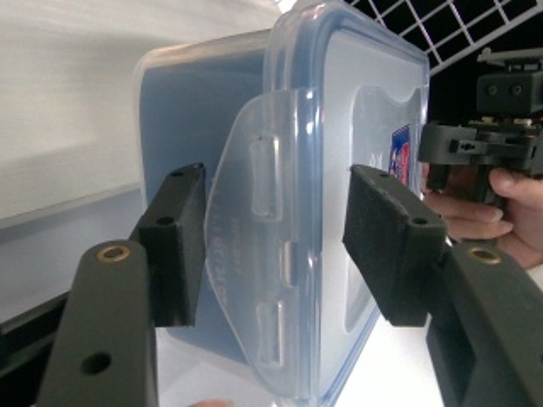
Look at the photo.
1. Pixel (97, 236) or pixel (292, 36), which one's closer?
Pixel (292, 36).
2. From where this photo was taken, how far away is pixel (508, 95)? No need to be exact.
28 cm.
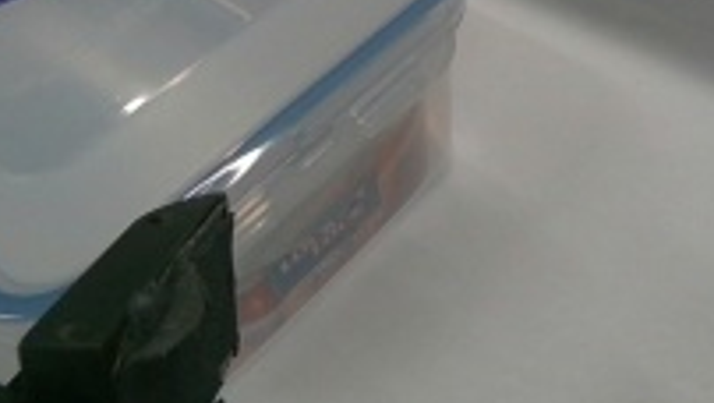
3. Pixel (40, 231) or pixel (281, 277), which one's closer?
Pixel (40, 231).
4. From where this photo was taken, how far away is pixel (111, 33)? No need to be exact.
16 cm.
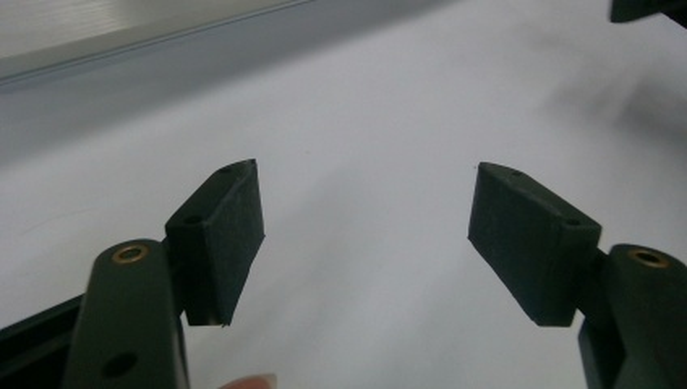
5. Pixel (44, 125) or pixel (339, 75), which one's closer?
Pixel (44, 125).
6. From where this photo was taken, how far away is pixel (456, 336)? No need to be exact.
16 cm.
